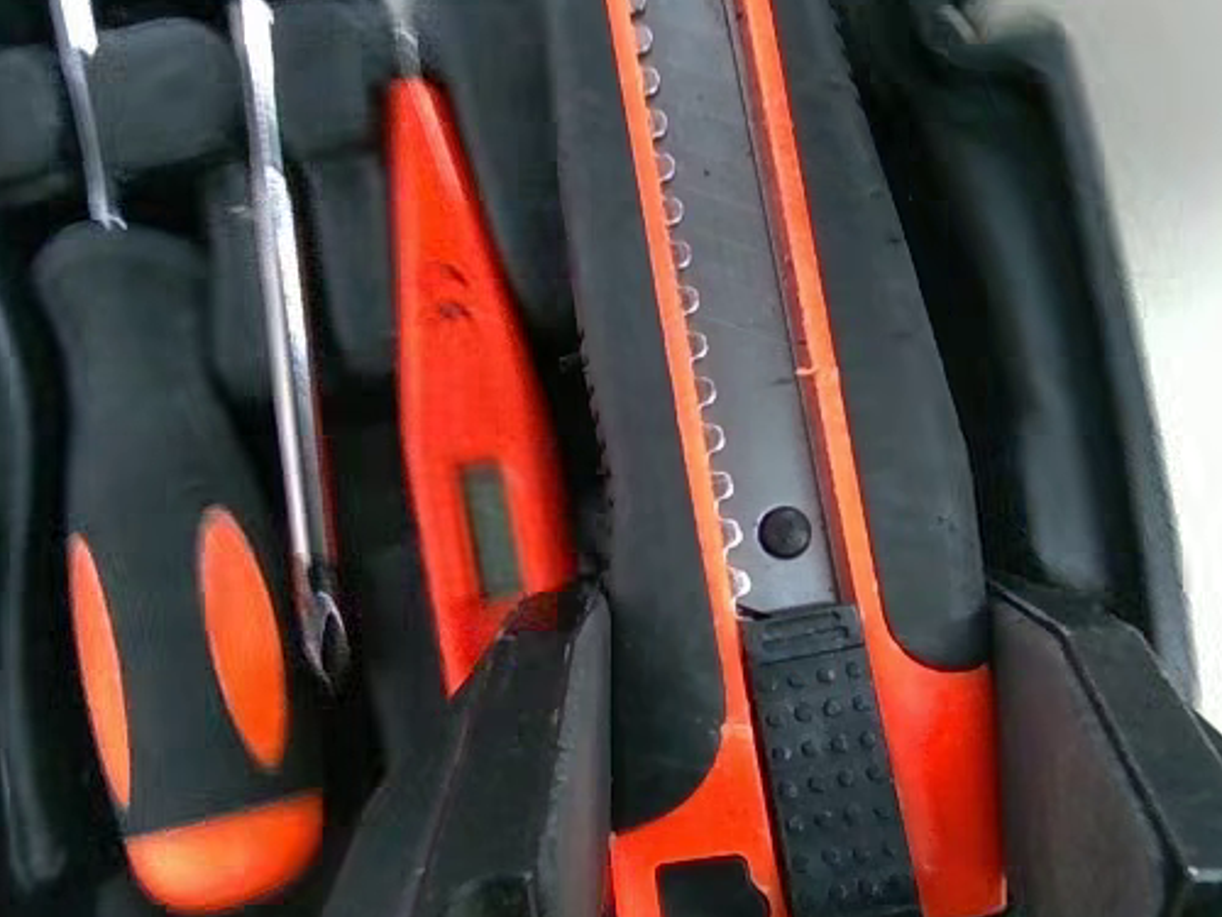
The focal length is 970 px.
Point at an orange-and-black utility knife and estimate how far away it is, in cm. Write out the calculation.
Pixel: (763, 431)
Edge pixels: (612, 488), (966, 461)
Apparent size = sqrt((966 - 612)**2 + (488 - 461)**2) = 355 px
Actual size ~ 3.8 cm
Depth = focal length * actual size / apparent size = 970 * 3.8 / 355 = 10.4 cm
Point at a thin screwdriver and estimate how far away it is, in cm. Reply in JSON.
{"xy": [274, 336], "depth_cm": 12.0}
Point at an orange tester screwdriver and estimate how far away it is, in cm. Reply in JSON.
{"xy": [458, 431], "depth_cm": 11.1}
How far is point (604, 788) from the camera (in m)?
0.092
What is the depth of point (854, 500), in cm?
9.9
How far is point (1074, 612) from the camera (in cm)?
9.3
